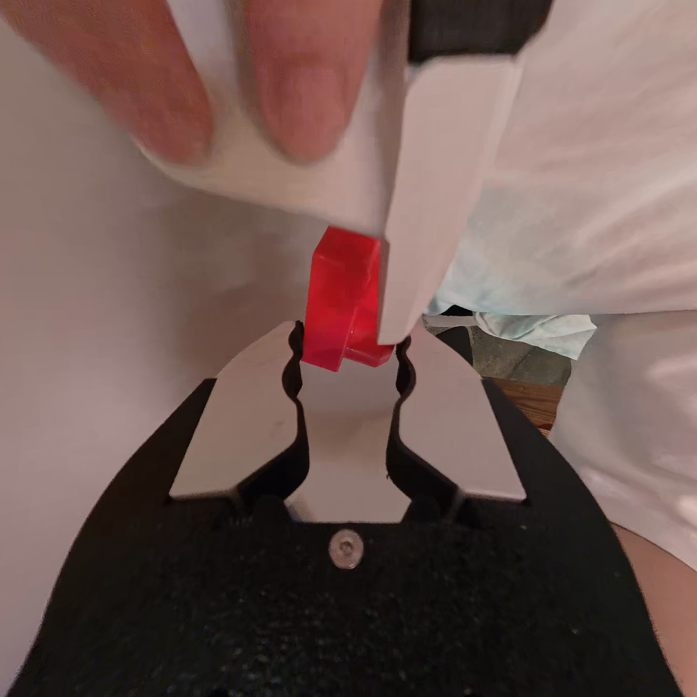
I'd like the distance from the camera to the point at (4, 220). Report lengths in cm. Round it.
18 cm
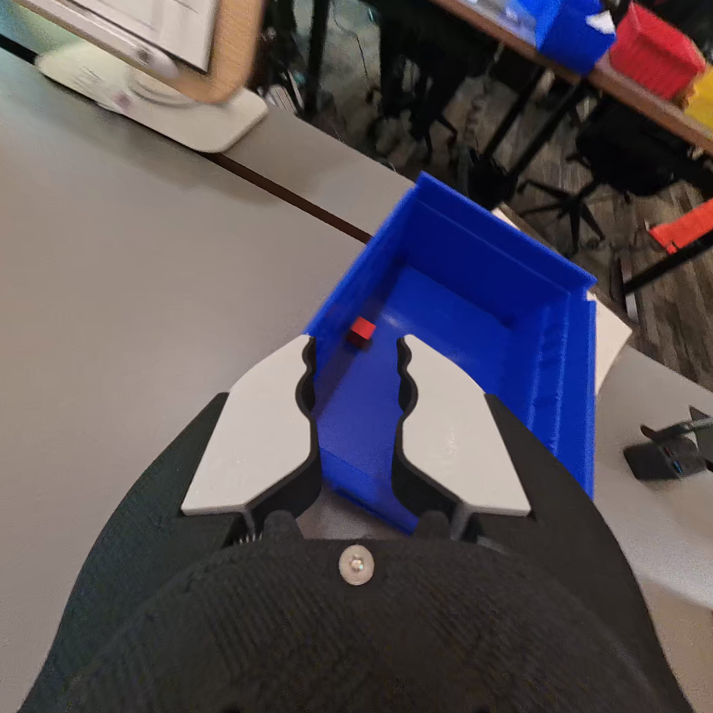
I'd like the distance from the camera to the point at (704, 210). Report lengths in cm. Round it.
218 cm
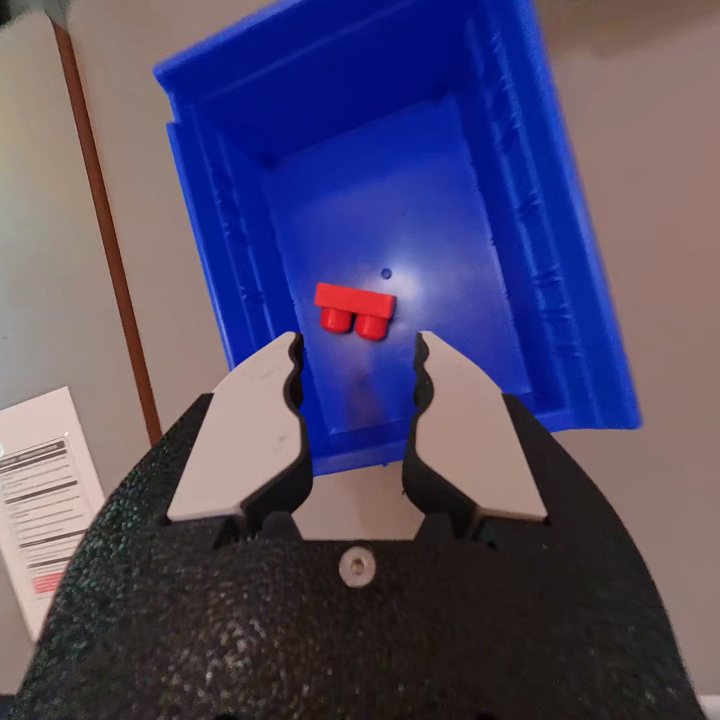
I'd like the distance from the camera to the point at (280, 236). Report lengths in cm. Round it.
29 cm
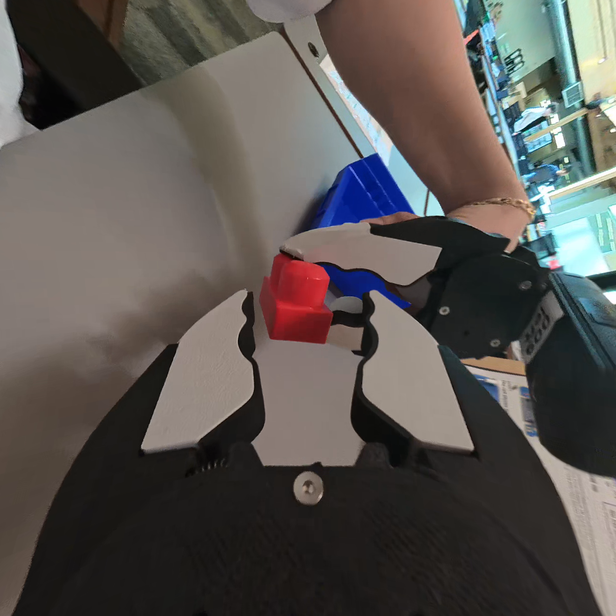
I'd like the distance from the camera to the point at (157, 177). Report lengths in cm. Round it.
28 cm
